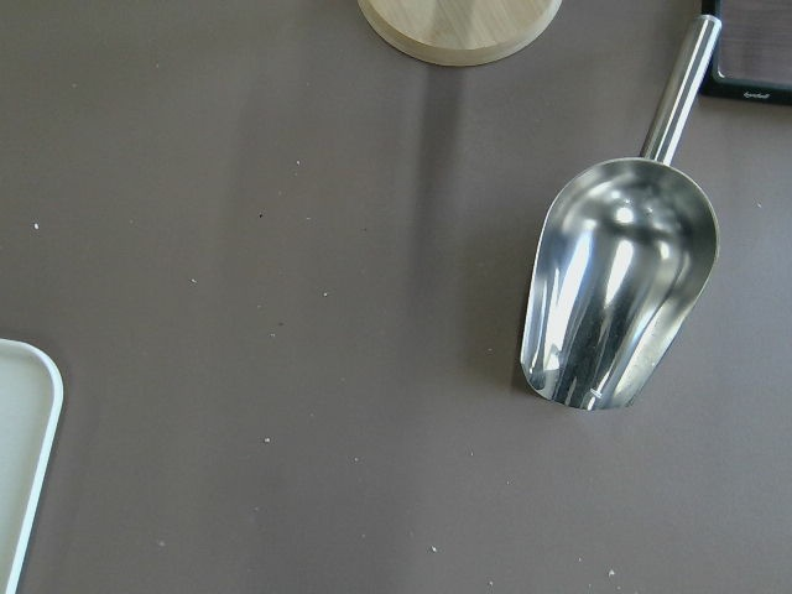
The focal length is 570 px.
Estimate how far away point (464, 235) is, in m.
0.370
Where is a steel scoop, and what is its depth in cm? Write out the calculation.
Position in the image: (619, 298)
Opposite edges: (572, 179), (717, 252)
Apparent span = √((717 − 572)² + (252 − 179)²) = 162 px
Physical span ≈ 9.0 cm
Distance from the camera = focal length × physical span / apparent span = 570 × 9.0 / 162 = 31.7 cm
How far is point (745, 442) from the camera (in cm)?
34.0
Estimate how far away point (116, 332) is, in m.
0.363
